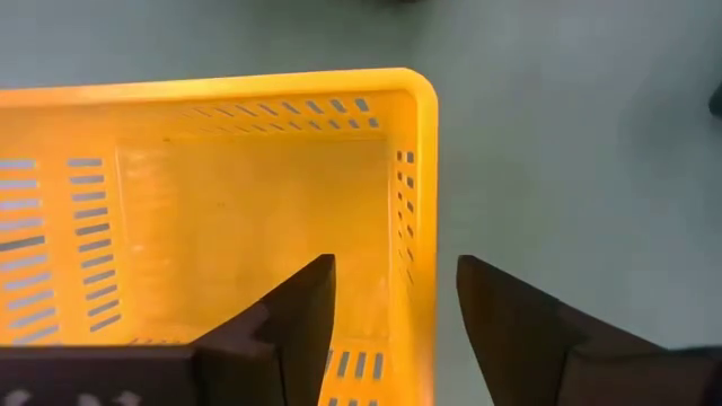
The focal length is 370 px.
Between the point at (362,126) and the point at (102,27), the nearer to the camera turns out to be the point at (362,126).
Straight-line distance, the point at (102,27) to the point at (513,147): 7.3 in.
From where the picture was taken, the point at (425,302) is about 3.4 in away.
The point at (114,213) appears at a camera distance of 6.5 in.
